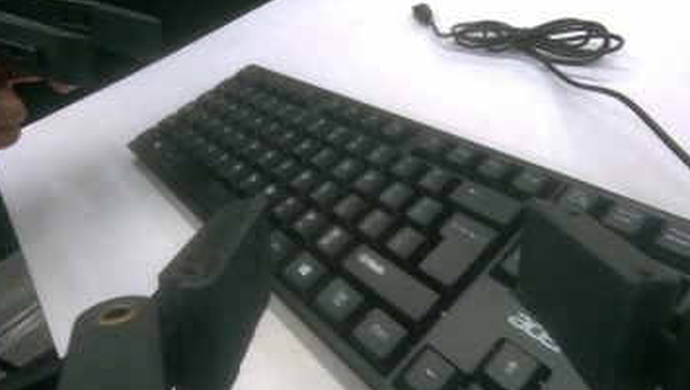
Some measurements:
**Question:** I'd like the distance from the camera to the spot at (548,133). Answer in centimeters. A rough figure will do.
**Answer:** 25 centimeters

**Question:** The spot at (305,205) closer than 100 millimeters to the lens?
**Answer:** No

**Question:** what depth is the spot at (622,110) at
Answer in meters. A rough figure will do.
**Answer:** 0.24 meters

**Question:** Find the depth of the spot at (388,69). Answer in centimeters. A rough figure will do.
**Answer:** 35 centimeters

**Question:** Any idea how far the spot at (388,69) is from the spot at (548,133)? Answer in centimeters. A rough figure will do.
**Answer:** 15 centimeters

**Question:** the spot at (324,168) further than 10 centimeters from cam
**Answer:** Yes

